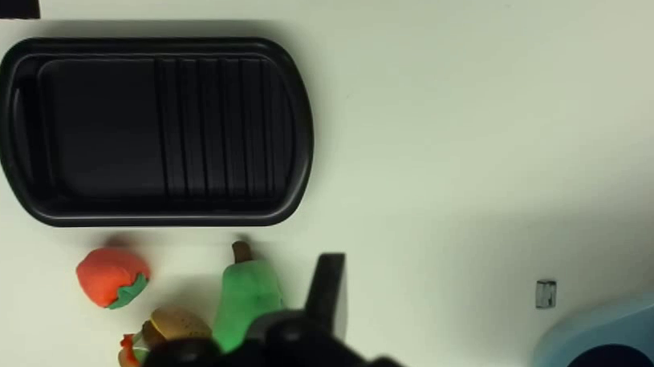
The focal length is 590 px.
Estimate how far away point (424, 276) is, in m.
0.533
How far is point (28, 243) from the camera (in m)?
0.525
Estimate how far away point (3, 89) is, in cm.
46.6
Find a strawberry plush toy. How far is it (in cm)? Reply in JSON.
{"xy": [111, 277], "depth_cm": 48.5}
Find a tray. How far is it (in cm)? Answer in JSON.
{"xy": [153, 220], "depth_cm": 48.8}
